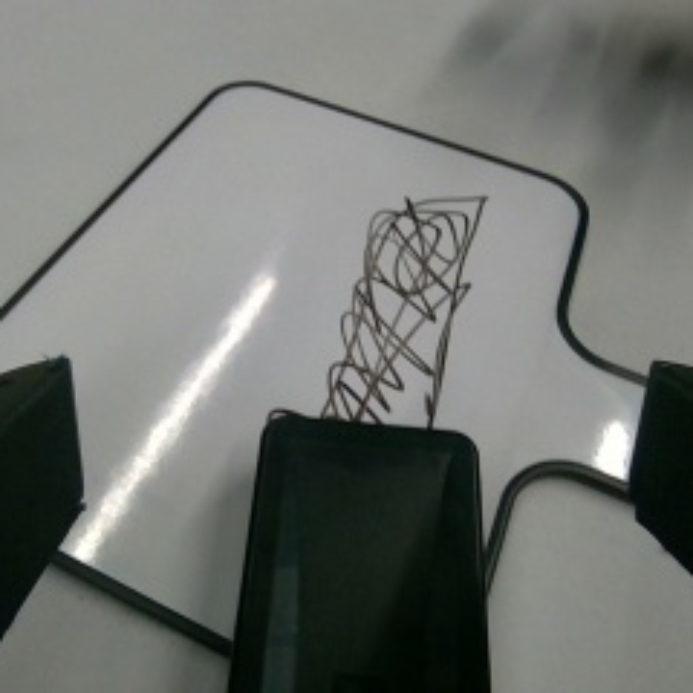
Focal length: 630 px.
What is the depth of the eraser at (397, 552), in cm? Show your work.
Real size ≈ 4.8 cm
Edges: (246, 552), (480, 552)
Size in the image = 480 - 246 = 234 px
Distance = focal length × real size / size in the image = 630 × 4.8 / 234 = 12.9 cm
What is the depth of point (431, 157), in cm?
25.4
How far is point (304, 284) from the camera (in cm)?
21.2
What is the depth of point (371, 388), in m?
0.189
